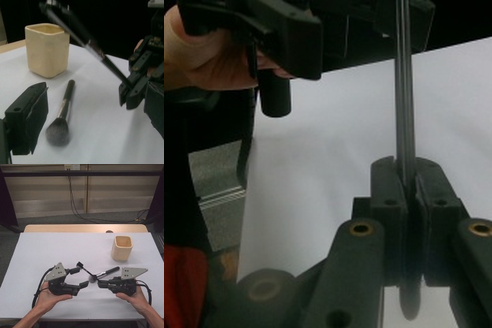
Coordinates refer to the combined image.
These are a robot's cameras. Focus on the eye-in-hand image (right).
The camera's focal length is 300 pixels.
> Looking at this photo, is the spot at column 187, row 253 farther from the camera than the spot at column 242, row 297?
yep
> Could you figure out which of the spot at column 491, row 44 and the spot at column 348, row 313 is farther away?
The farther one is the spot at column 491, row 44.
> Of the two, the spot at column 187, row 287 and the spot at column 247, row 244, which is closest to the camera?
Going with the spot at column 247, row 244.
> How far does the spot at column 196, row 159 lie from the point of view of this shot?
The depth is 180.0 centimeters.
